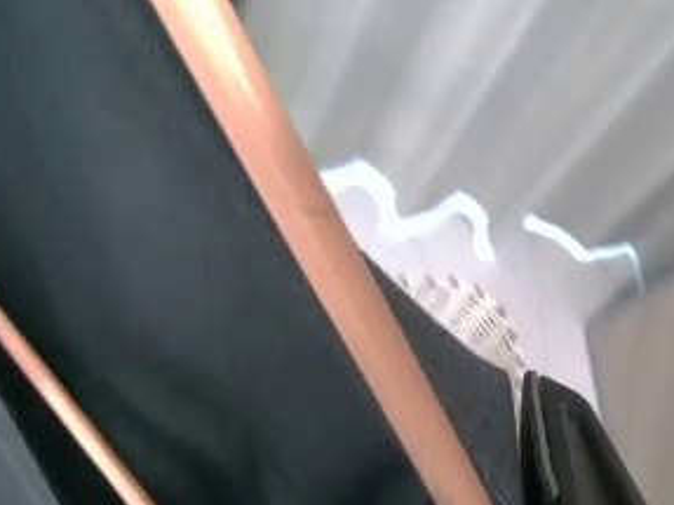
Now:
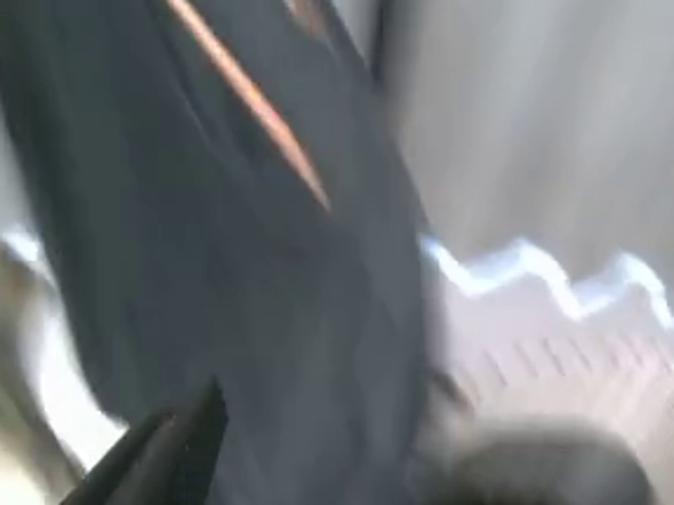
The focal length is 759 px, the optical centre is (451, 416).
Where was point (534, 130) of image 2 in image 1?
[379, 41]
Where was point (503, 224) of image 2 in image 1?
[342, 137]
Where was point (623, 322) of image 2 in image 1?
[445, 250]
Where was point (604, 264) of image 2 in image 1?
[439, 200]
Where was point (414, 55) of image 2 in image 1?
out of view
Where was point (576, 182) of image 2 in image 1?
[416, 103]
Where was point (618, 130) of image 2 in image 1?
[464, 58]
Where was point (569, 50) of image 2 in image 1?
out of view
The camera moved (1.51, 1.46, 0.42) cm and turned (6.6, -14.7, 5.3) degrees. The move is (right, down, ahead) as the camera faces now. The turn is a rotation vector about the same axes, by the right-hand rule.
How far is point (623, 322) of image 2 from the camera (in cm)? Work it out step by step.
Same point in image 1: (445, 250)
Lens distortion: small
With the camera's turn undone = (445, 250) rotated by (-6.6, 14.7, -5.3) degrees = (630, 329)
Disparity in x = 630 - 623 = 7 px, too small to triangulate
Depth by eye ≈ 138.6 cm
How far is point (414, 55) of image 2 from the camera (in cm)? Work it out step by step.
Same point in image 1: out of view, so can't triangulate
Depth by eye ≈ 99.5 cm
